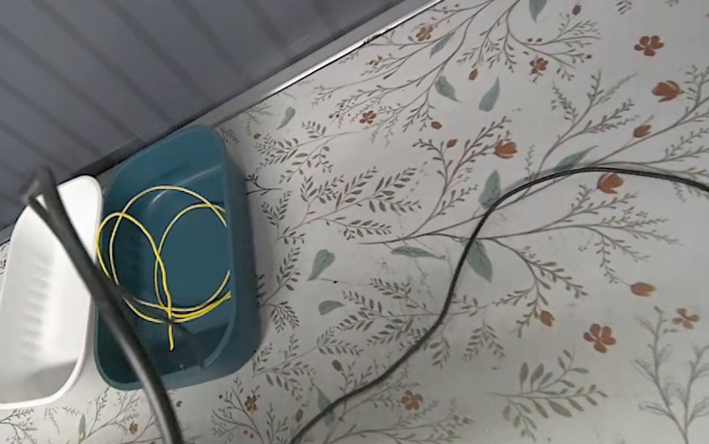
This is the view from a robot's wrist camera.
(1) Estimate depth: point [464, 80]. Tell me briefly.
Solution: The camera is separated from point [464, 80] by 54.8 cm.
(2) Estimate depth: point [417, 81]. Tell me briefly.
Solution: The camera is separated from point [417, 81] by 56.5 cm.
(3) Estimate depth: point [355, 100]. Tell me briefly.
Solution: The camera is separated from point [355, 100] by 58.5 cm.
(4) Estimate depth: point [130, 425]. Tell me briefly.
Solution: The camera is separated from point [130, 425] by 53.7 cm.
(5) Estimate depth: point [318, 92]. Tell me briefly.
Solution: The camera is separated from point [318, 92] by 60.6 cm.
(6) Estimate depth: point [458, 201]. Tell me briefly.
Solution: The camera is separated from point [458, 201] by 50.7 cm.
